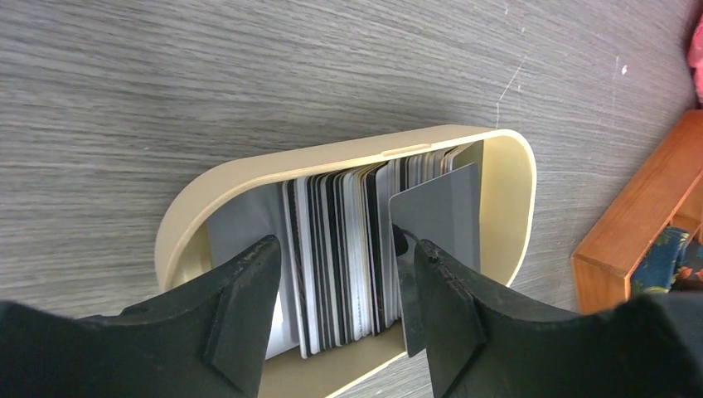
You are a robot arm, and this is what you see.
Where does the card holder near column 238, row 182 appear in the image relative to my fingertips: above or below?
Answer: Above
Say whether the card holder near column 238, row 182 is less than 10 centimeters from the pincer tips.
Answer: Yes
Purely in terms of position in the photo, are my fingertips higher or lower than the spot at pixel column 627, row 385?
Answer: Higher
